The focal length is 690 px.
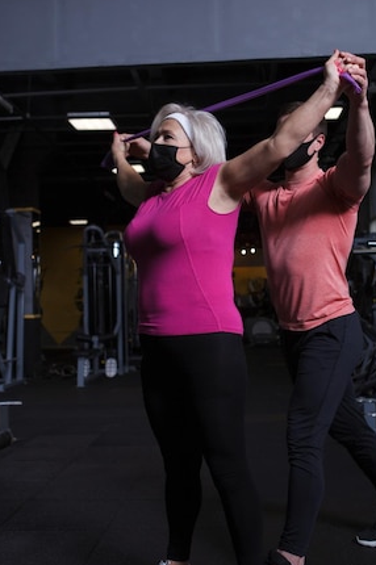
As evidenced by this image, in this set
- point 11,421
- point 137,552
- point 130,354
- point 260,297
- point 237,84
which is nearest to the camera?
point 137,552

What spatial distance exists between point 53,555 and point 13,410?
3.71 meters

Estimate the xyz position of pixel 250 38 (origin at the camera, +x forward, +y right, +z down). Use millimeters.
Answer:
(5097, 467, -1823)

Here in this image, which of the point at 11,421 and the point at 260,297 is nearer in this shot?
the point at 11,421

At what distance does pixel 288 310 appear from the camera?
212 centimetres

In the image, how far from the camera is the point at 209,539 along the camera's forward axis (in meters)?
2.53

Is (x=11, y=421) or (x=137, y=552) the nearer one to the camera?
(x=137, y=552)

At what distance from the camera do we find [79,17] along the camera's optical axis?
5.20 m

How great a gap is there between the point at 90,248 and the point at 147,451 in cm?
480

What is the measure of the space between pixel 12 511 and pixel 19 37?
12.1 feet

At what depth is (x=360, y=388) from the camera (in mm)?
4802

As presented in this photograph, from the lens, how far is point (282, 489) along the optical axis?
3.20 meters

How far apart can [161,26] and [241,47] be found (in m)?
0.62

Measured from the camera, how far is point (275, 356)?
11227mm

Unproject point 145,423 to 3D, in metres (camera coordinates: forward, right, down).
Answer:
(5.08, -0.31, 1.02)

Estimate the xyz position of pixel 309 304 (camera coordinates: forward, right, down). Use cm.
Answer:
(208, 36, 6)

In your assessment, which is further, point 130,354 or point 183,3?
point 130,354

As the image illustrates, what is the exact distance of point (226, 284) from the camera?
172 centimetres

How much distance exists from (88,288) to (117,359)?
3.60ft

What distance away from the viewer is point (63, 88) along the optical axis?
351 inches

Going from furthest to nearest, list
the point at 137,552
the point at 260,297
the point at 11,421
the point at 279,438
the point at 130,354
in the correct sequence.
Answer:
1. the point at 260,297
2. the point at 130,354
3. the point at 11,421
4. the point at 279,438
5. the point at 137,552

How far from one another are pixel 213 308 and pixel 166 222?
238 millimetres

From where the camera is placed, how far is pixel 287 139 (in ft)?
5.09
